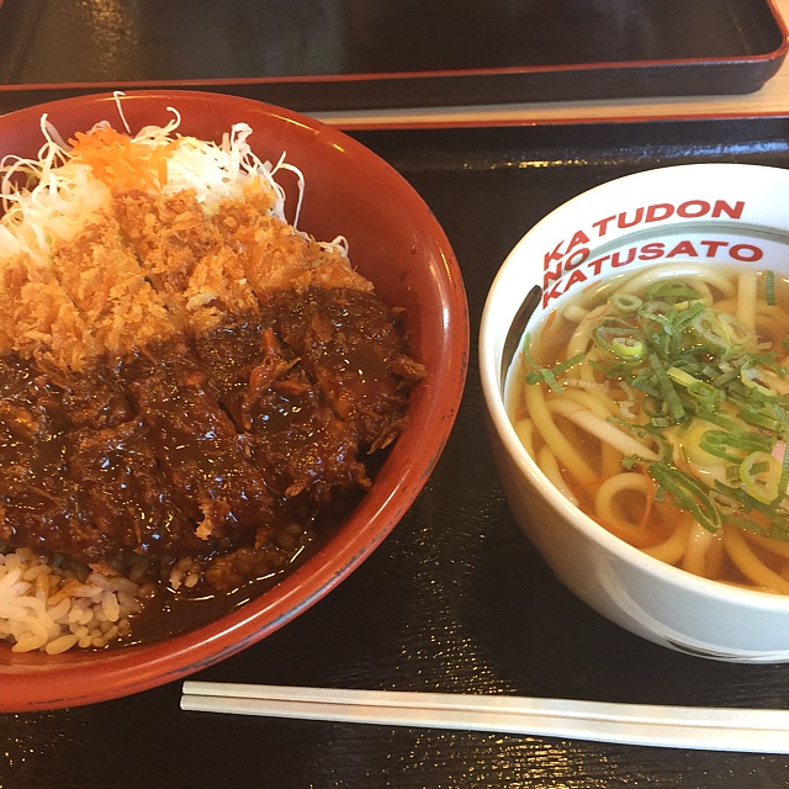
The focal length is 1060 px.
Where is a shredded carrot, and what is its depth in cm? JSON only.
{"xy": [122, 159], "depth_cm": 38.2}
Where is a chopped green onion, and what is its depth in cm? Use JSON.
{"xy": [687, 493], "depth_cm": 31.3}
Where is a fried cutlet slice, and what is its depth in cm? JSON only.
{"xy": [200, 446], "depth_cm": 32.1}
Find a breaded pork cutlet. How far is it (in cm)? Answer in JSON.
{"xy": [327, 322], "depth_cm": 34.9}
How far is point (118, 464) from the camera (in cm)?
32.1
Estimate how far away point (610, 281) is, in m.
0.353
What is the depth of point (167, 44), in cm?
51.1
